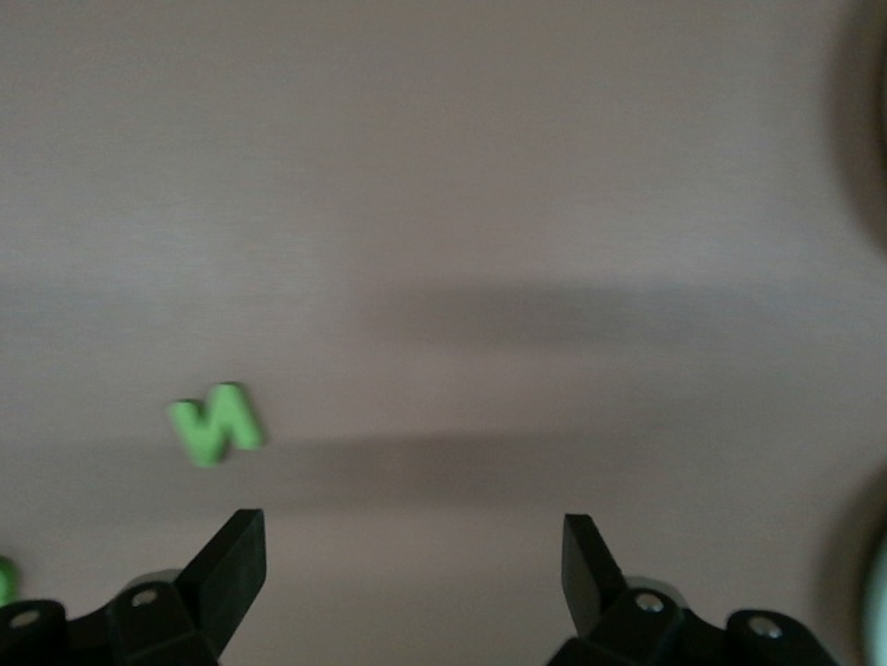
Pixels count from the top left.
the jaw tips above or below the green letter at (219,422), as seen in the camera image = Below
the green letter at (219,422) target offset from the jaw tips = Left by 9 centimeters, up by 2 centimeters, forward by 8 centimeters
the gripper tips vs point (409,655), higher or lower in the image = Higher
